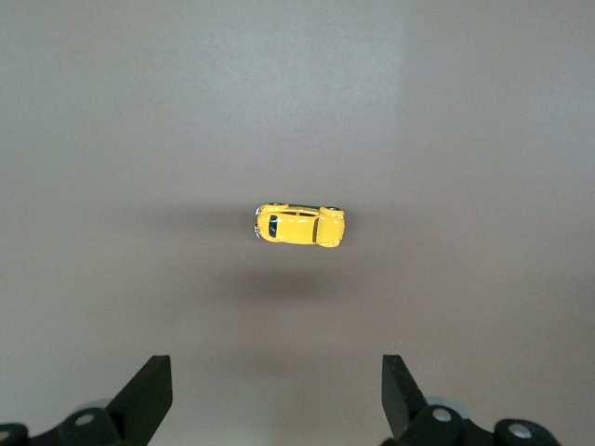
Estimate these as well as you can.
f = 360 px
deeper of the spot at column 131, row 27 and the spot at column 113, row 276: spot at column 113, row 276
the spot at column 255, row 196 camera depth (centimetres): 44.1
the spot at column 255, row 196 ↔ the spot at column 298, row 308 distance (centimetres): 15.9
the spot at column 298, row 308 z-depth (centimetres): 47.9
